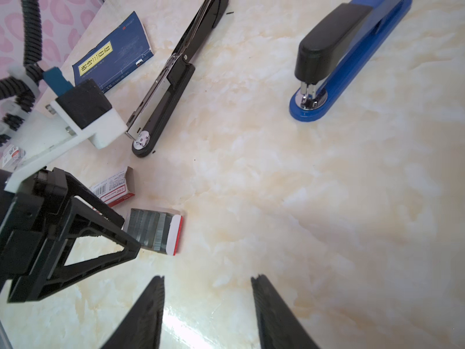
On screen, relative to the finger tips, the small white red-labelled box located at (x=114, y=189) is higher.
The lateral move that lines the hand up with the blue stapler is 100 millimetres to the right.
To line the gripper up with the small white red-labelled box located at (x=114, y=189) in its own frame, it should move 120 millimetres to the left and 46 millimetres down.
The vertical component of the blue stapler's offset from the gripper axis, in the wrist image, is 103 millimetres up.
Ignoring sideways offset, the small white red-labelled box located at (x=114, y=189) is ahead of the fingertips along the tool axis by 163 millimetres.
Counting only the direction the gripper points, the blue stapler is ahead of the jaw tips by 107 millimetres.
